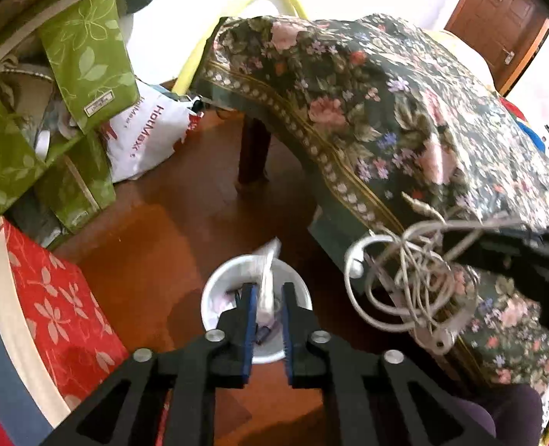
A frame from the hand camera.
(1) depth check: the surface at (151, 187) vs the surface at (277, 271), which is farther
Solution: The surface at (151, 187) is deeper.
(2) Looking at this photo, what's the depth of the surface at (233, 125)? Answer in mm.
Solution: 788 mm from the camera.
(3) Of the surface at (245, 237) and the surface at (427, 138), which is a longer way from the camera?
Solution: Probably the surface at (245, 237).
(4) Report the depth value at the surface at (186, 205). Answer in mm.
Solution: Around 620 mm.
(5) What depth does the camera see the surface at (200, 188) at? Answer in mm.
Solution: The surface at (200, 188) sits about 652 mm away.
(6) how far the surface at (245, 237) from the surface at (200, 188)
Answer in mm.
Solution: About 198 mm apart.
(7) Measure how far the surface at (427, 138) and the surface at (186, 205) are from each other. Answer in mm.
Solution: Just about 582 mm.
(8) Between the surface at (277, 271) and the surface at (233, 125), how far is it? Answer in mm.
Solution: Approximately 595 mm.
